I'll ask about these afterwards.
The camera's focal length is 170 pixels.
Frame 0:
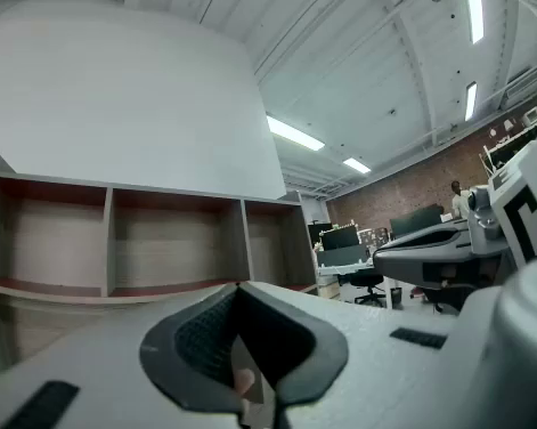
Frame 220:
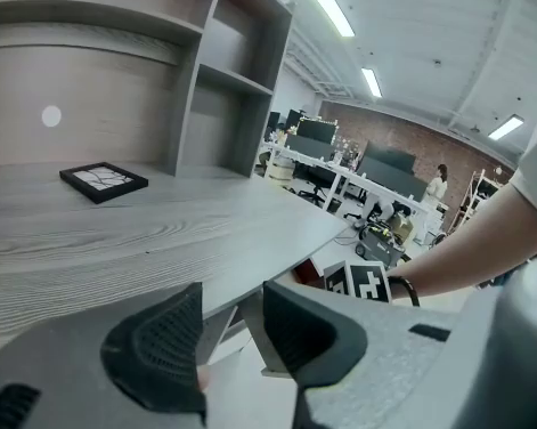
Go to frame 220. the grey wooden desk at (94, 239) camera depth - 0.133 metres
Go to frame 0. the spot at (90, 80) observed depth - 0.307 metres
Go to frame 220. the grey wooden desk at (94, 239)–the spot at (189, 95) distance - 0.333 metres
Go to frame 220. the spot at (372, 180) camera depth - 2.085 metres
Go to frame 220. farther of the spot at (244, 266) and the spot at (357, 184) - the spot at (357, 184)
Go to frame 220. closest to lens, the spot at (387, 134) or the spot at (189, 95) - the spot at (189, 95)
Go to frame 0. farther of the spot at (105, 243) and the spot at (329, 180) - the spot at (329, 180)
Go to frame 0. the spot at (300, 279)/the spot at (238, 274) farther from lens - the spot at (300, 279)
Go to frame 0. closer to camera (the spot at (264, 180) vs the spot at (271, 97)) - the spot at (264, 180)
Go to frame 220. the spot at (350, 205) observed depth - 3.927 metres
